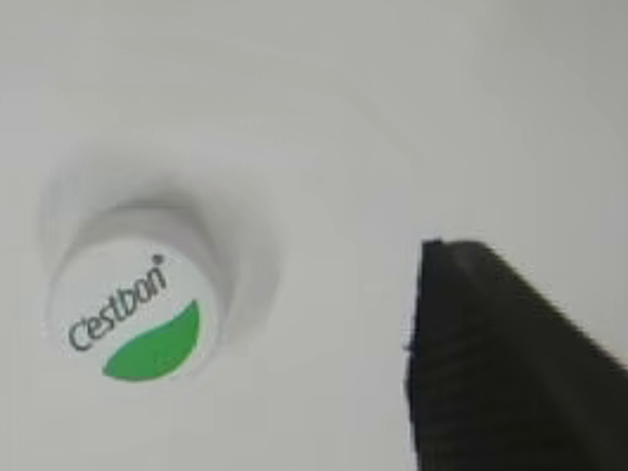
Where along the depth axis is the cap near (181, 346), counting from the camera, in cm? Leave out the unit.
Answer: 20.0
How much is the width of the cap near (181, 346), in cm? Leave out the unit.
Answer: 3.0
